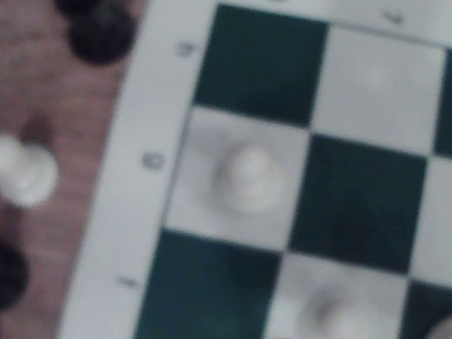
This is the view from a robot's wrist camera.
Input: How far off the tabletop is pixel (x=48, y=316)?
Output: 0.0 cm
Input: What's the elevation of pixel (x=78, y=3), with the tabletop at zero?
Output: 3.1 cm
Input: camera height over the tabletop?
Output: 23.7 cm
